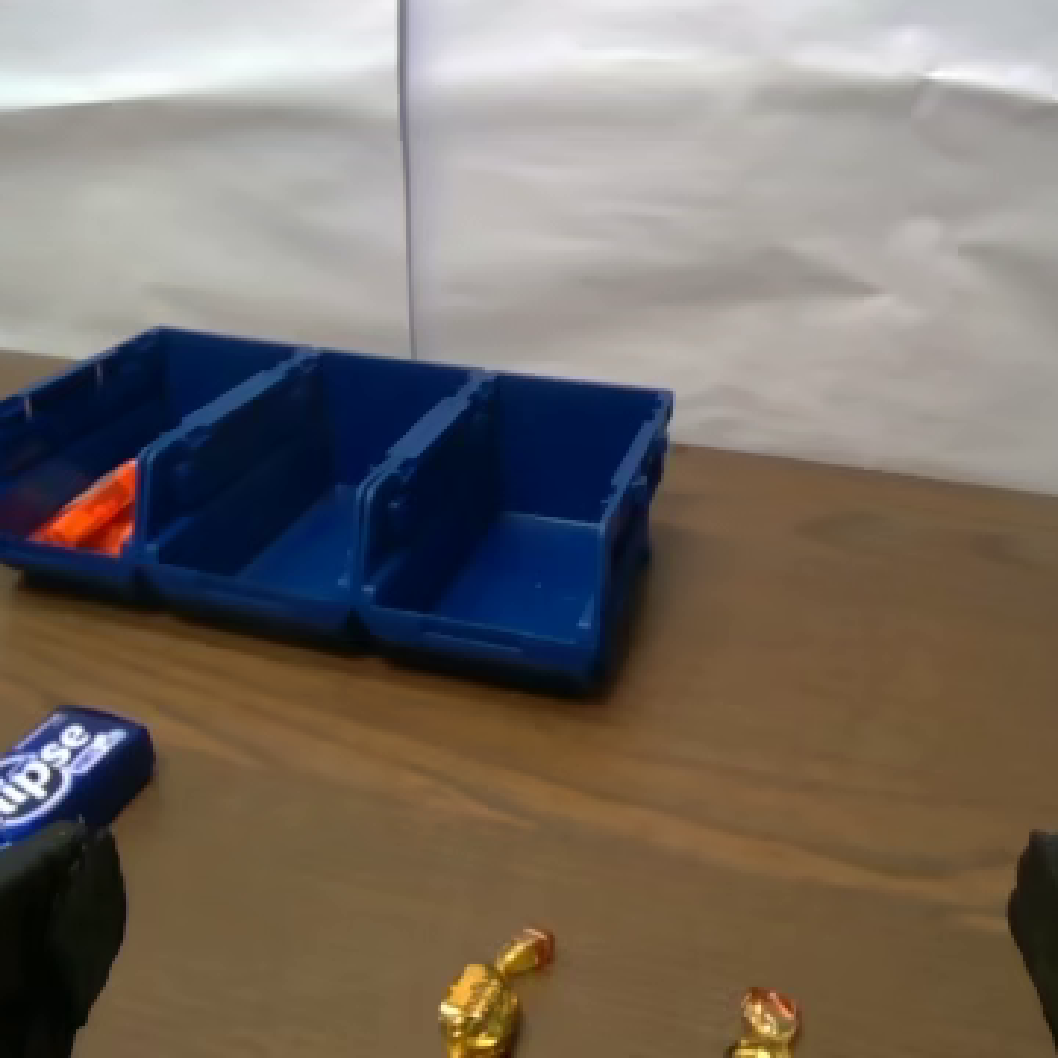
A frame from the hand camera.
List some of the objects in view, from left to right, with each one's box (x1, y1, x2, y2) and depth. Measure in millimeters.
1. orange candy wrapper: [32, 458, 138, 555]; 447 mm
2. blue plastic bin: [138, 353, 476, 635]; 460 mm
3. blue plastic bin: [361, 376, 670, 685]; 503 mm

